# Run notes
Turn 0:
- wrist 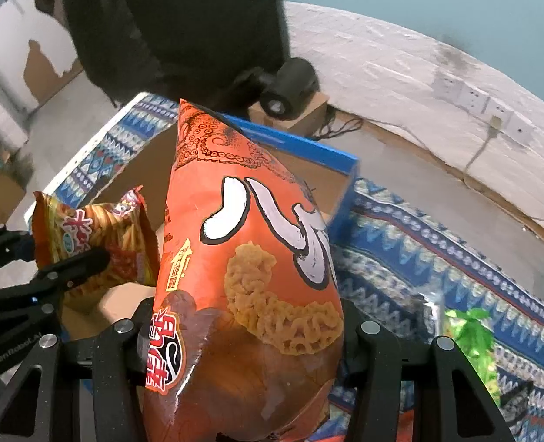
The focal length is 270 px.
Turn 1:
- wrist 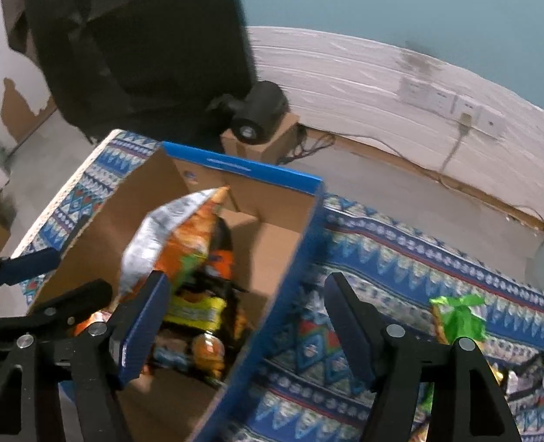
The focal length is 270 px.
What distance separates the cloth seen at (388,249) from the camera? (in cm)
~30.1 cm
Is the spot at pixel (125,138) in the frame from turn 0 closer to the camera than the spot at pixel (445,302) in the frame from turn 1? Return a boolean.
False
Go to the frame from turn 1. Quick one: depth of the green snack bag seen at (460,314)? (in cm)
~22.6 cm
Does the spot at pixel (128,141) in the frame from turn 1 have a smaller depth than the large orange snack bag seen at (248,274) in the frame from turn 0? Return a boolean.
False
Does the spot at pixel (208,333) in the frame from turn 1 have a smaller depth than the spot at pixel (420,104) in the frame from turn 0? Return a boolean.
True
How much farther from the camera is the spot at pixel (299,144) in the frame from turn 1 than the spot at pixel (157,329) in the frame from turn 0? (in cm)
88.4 cm
